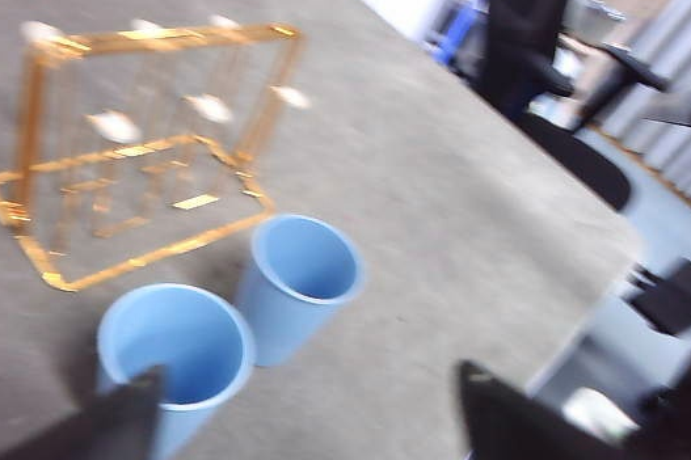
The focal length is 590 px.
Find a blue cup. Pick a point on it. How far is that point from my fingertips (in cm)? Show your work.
Where the fingertips would meet: pixel (310, 382), depth ≈ 13.3 cm
Blue cup: pixel (184, 329), depth ≈ 38.5 cm
Ahead = object depth - fingertip depth = 38.5 - 13.3 = 25.2 cm
Right of the fingertips ≈ -8.2 cm
Down from the fingertips ≈ 1.7 cm
Straight-line distance = √(ahead² + right² + down²) = √(25.2² + (-8.2)² + 1.7²) = 26.6 cm
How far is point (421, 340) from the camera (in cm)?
57.2
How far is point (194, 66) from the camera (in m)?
0.734
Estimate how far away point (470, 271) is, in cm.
67.4
